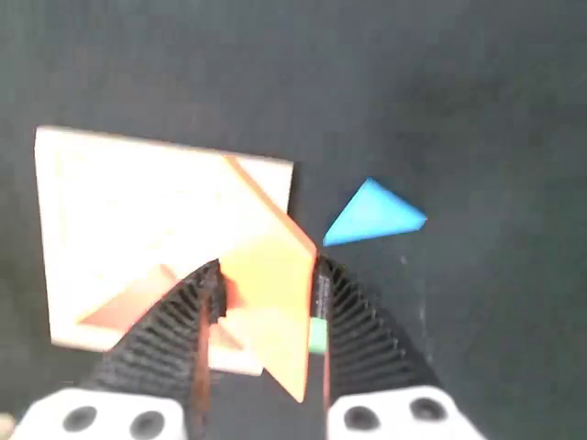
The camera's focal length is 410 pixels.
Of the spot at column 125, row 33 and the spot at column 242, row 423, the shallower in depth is the spot at column 125, row 33.
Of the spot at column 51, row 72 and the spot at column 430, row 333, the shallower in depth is the spot at column 51, row 72.
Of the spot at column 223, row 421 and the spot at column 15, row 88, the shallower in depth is the spot at column 15, row 88.
